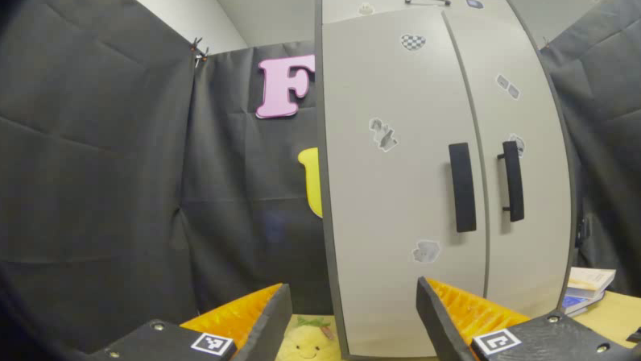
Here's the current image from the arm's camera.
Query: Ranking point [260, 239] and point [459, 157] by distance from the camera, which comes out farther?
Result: Point [260, 239].
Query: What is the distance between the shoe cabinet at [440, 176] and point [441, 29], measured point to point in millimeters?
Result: 366 millimetres
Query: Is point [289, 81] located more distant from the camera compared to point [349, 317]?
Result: yep
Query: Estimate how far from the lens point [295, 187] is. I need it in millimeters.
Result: It's roughly 1064 millimetres from the lens.
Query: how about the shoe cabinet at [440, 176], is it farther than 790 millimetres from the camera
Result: nope
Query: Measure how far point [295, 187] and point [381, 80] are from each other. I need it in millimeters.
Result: The distance is about 704 millimetres.
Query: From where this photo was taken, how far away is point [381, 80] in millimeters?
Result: Roughly 441 millimetres.
